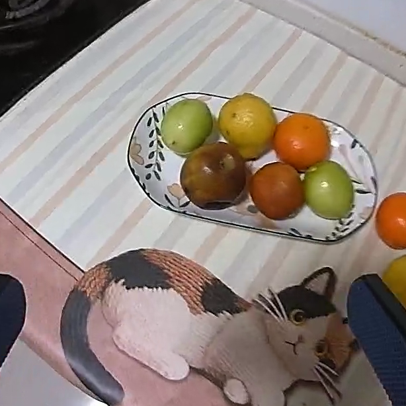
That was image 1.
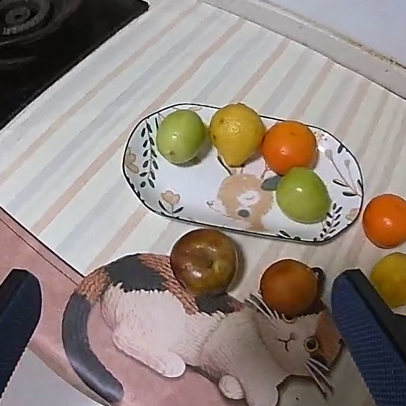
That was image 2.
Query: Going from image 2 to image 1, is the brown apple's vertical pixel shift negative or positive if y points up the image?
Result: positive
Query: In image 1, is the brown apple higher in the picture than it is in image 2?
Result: yes
